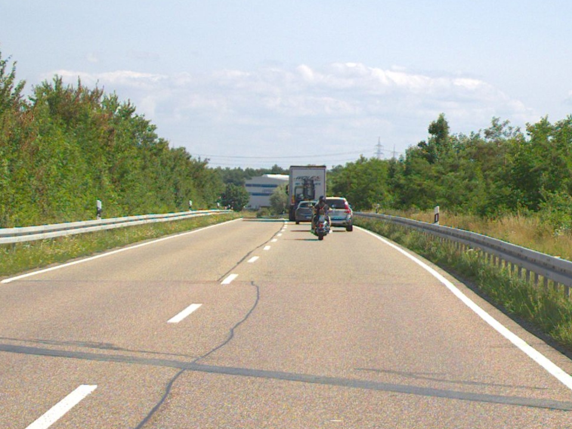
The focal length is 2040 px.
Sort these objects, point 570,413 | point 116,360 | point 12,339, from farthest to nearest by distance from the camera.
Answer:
1. point 12,339
2. point 116,360
3. point 570,413

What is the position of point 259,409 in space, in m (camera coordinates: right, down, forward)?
(-0.19, 1.40, 14.78)

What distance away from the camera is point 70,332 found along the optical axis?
22707mm

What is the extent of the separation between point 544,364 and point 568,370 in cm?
58

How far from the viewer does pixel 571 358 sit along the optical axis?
19741 millimetres

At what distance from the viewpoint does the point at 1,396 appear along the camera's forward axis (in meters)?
15.6

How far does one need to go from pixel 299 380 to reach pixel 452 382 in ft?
4.20

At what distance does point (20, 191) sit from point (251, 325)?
36.1m

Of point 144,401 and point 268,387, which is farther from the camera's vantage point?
point 268,387

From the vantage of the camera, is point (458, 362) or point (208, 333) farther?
point (208, 333)

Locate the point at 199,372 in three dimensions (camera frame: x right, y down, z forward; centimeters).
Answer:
(-75, 136, 1769)

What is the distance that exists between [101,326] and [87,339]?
2051mm

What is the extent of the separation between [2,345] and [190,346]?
6.20 ft

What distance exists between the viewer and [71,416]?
46.6 ft

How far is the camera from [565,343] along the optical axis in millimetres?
21474

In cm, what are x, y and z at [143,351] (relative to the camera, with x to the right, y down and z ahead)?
(-140, 133, 2011)

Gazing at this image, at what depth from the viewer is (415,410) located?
581 inches

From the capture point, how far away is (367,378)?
17315 millimetres

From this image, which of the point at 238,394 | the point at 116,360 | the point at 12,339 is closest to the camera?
the point at 238,394

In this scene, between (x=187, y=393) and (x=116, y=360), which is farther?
(x=116, y=360)

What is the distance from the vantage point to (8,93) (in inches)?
2436

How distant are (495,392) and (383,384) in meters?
1.06

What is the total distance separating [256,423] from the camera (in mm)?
13819
